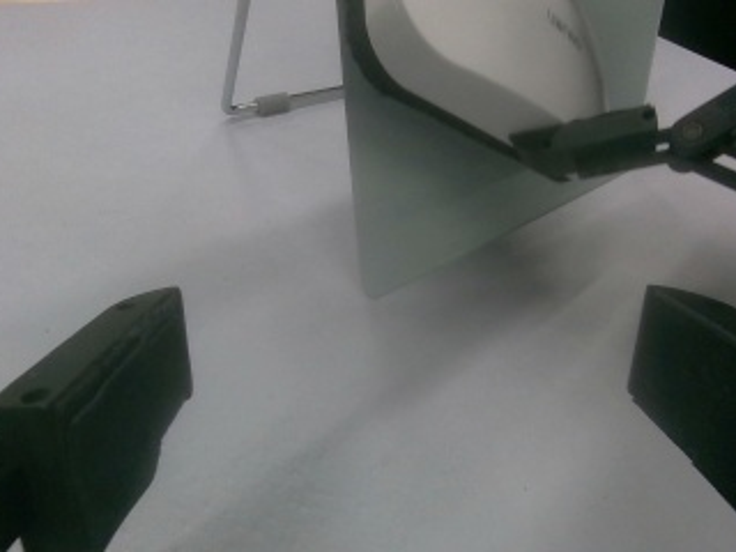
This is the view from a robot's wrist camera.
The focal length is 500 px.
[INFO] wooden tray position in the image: Can't see any wooden tray.
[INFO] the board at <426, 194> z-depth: 20 centimetres.
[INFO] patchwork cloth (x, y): Not found.
